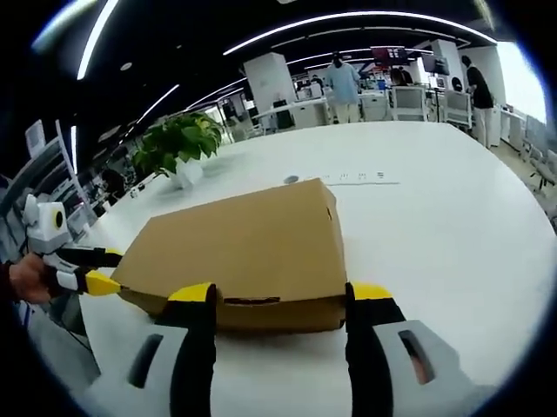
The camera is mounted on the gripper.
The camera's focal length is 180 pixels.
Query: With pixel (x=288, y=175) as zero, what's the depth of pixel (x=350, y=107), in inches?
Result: 65.9
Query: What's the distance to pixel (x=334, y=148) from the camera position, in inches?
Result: 21.5
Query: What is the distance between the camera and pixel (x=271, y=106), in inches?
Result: 189.0
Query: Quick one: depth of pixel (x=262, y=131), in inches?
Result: 168.6
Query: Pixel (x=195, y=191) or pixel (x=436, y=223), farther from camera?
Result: pixel (x=195, y=191)
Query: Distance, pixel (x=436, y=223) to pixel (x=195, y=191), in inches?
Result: 26.0
